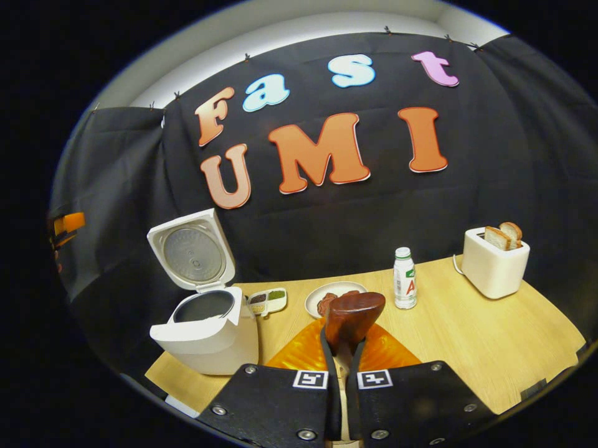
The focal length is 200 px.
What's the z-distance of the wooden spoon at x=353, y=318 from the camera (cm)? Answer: Around 8.8 centimetres.
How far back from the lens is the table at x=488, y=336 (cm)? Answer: Maybe 19.8 centimetres.
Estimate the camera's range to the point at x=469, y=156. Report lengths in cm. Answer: Maybe 50.9 centimetres.
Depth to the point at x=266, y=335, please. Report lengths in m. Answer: Maybe 0.490 metres.
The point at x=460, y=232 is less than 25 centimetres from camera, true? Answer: No
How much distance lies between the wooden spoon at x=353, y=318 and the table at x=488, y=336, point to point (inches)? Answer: It's about 16.5 inches.
